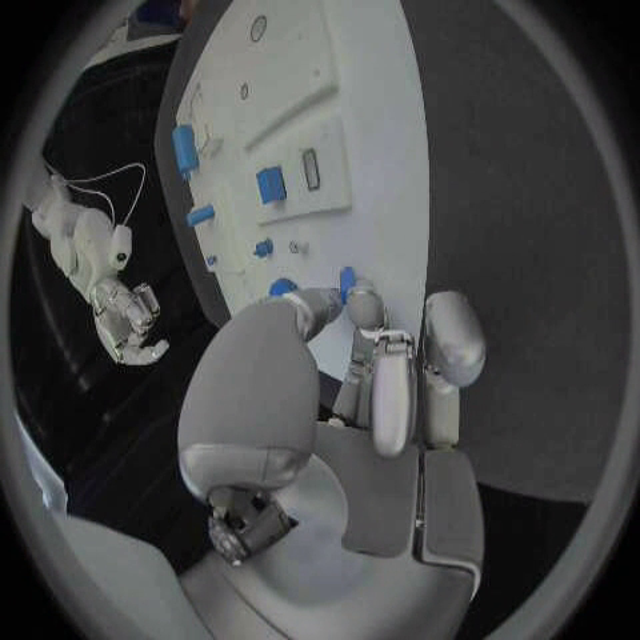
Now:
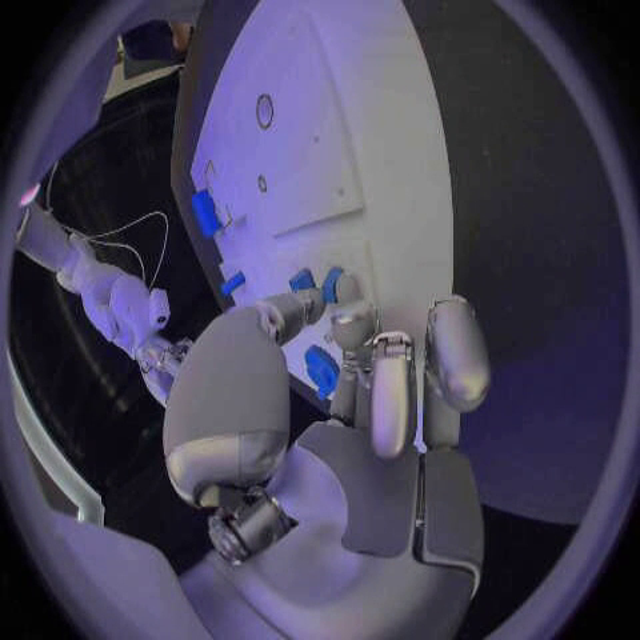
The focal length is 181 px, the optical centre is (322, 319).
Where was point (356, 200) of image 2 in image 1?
[331, 78]
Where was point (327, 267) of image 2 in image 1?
[298, 154]
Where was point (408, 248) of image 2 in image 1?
[382, 117]
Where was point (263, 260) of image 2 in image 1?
[234, 180]
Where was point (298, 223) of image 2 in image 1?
[273, 117]
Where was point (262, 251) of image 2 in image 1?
[234, 170]
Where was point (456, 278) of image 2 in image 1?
[434, 142]
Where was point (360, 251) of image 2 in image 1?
[333, 124]
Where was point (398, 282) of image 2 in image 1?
[372, 155]
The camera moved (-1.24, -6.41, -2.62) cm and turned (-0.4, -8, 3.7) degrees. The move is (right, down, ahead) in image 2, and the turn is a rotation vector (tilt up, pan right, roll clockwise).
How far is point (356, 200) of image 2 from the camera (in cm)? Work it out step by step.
In image 1: (331, 78)
Lens distortion: too large to triangulate
Estimated depth ≈ 9.7 cm
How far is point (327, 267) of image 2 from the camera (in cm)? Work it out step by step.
In image 1: (298, 154)
Lens distortion: too large to triangulate
Estimated depth ≈ 13.8 cm
